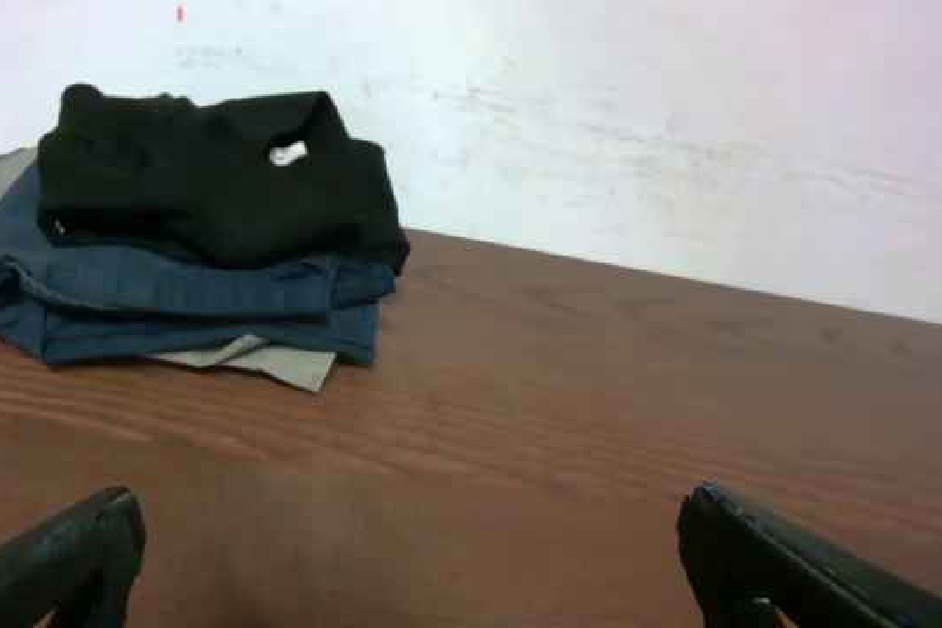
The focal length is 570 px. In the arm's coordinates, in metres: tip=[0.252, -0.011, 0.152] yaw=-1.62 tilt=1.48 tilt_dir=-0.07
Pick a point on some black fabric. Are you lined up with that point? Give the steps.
Black fabric: pixel (163, 182)
Where the gripper would land if lowered vertically: below the image
Gap right in the image ≈ -0.146 m
Gap up in the image ≈ 0.276 m
Image right, in the arm's axes = (cos(yaw), sin(yaw)) = (cos(-1.62), sin(-1.62)) = (-0.049, -0.999)
Image up, in the arm's axes = (-sin(yaw), cos(yaw)) = (0.999, -0.049)
Move = gap right * image right + gap up * image up = -0.146 * (-0.049, -0.999) + 0.276 * (0.999, -0.049) = (0.283, 0.132) m
Target = tip + move = (0.252, -0.011) + (0.283, 0.132) = (0.535, 0.121) m
Length of the move = sqrt(0.283^2 + 0.132^2) = 0.312 m
Lined up (within 0.02 m)? 0.312 >= 0.02, so no
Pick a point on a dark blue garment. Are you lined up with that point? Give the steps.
Dark blue garment: pixel (89, 302)
Where the gripper would land if lowered vertically: below the image
Gap right in the image ≈ -0.157 m
Gap up in the image ≈ 0.203 m
Image right, in the arm's axes = (cos(yaw), sin(yaw)) = (cos(-1.62), sin(-1.62)) = (-0.049, -0.999)
Image up, in the arm's axes = (-sin(yaw), cos(yaw)) = (0.999, -0.049)
Move = gap right * image right + gap up * image up = -0.157 * (-0.049, -0.999) + 0.203 * (0.999, -0.049) = (0.210, 0.147) m
Target = tip + move = (0.252, -0.011) + (0.210, 0.147) = (0.462, 0.136) m
Length of the move = sqrt(0.210^2 + 0.147^2) = 0.256 m
Lined up (within 0.02 m)? 0.256 >= 0.02, so no
